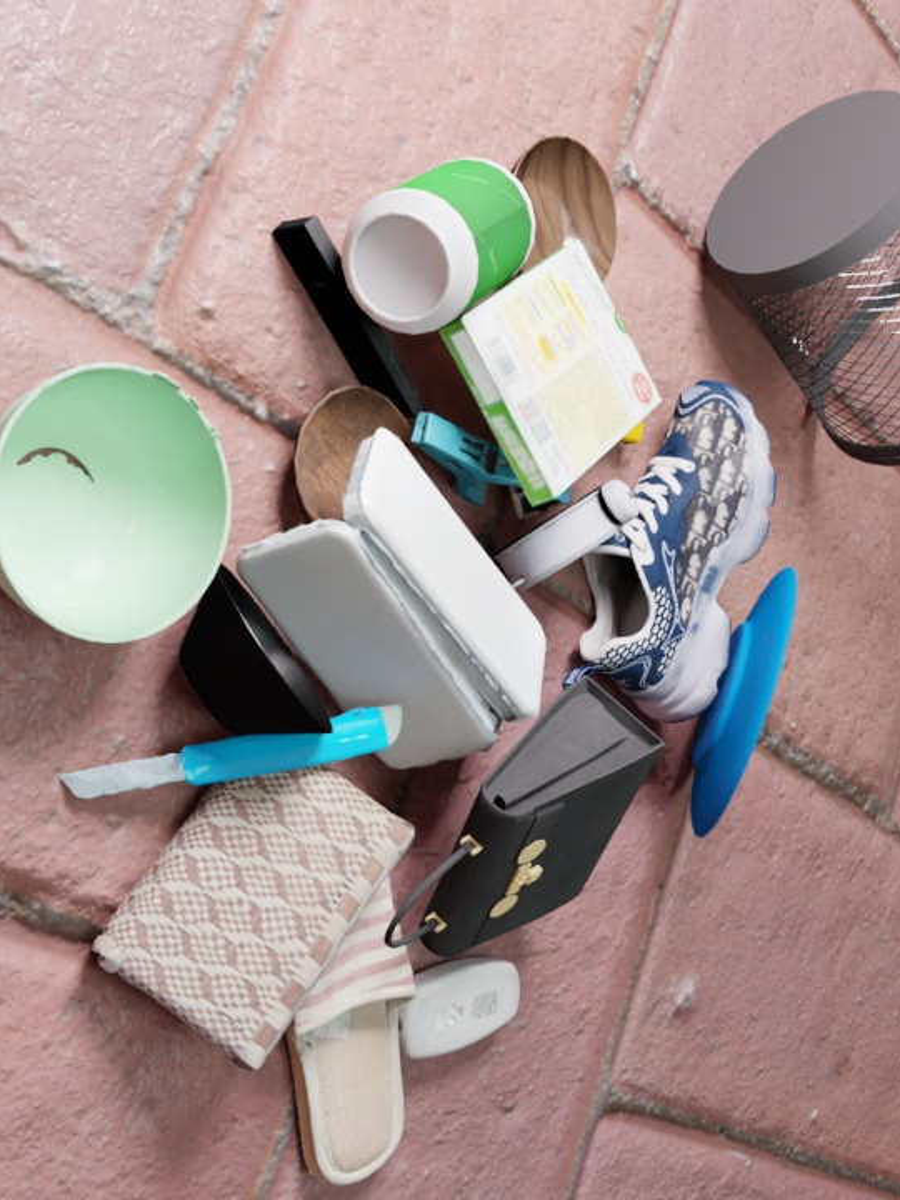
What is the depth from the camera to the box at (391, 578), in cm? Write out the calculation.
Edges: (352, 460), (539, 710)
True size across the view ≈ 20.2 cm
Apparent size = √((539 - 352)² + (710 - 460)²) = 312 px
Focal length ≈ 1530 px
Distance from the camera = focal length · true size / apparent size = 1530 · 20.2 / 312 = 99.1 cm
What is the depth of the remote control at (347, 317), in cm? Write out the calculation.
Edges: (290, 219), (407, 417)
True size across the view ≈ 14.8 cm
Apparent size = √((407 - 290)² + (417 - 219)²) = 230 px
Distance from the camera = focal length · true size / apparent size = 1530 · 14.8 / 230 = 98.5 cm
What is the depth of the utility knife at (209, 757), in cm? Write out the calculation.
Edges: (72, 793), (401, 722)
True size across the view ≈ 20.4 cm
Apparent size = √((401 - 72)² + (793 - 722)²) = 337 px
Distance from the camera = focal length · true size / apparent size = 1530 · 20.4 / 337 = 92.6 cm
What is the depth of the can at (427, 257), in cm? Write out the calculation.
Edges: (350, 291), (529, 201)
True size across the view ≈ 12.8 cm
Apparent size = √((529 - 350)² + (291 - 201)²) = 200 px
Distance from the camera = focal length · true size / apparent size = 1530 · 12.8 / 200 = 97.9 cm
